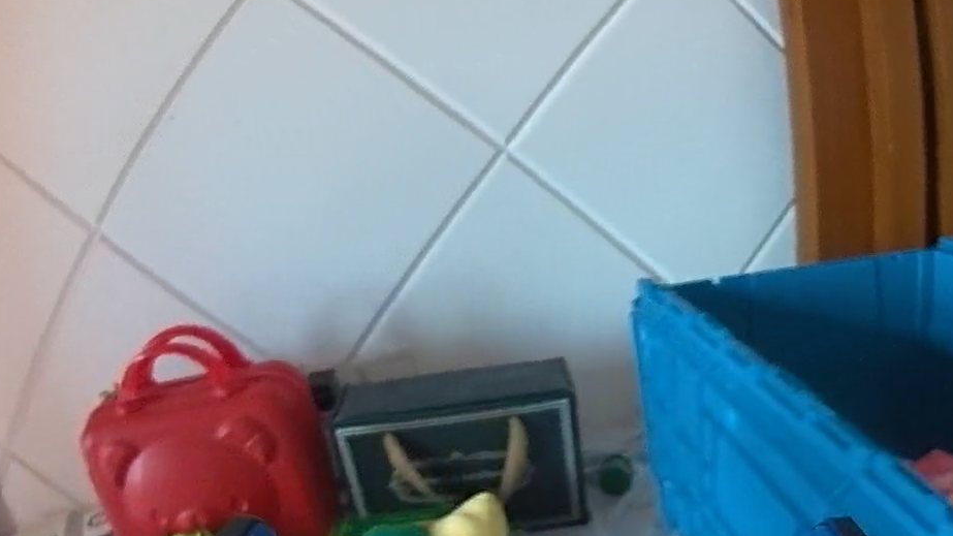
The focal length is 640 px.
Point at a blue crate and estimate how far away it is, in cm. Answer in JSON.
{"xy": [792, 391], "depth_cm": 33.9}
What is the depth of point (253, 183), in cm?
77.5
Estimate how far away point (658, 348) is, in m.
0.540
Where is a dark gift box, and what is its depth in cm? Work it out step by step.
Location: (437, 429)
Opposite edges: (343, 468), (578, 439)
Apparent size = √((578 - 343)² + (468 - 439)²) = 237 px
Physical size ≈ 27.1 cm
Depth = focal length · physical size / apparent size = 640 · 27.1 / 237 = 73.2 cm
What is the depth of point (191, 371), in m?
0.790
